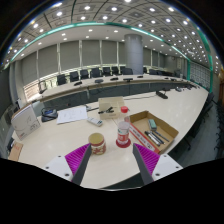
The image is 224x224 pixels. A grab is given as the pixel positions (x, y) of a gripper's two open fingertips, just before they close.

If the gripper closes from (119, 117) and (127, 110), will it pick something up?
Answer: Yes

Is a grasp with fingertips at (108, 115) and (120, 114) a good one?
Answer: No

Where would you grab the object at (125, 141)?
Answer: [[116, 112], [132, 115]]

